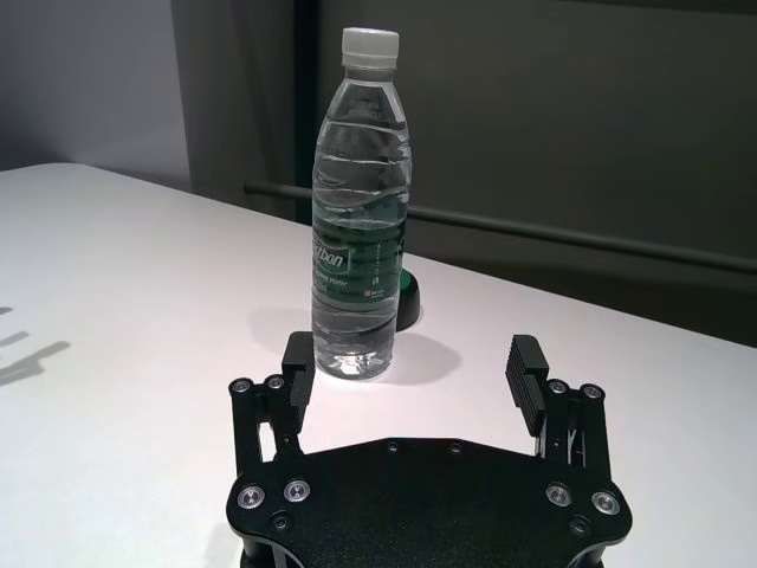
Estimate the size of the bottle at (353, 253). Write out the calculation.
Physical size ≈ 22.3 cm
Endpoints: (341, 376), (376, 30)
Size in pixels = √((376 - 341)² + (376 - 30)²) = 348 px
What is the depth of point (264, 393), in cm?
14.7
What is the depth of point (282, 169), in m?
0.954
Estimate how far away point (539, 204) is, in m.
0.896
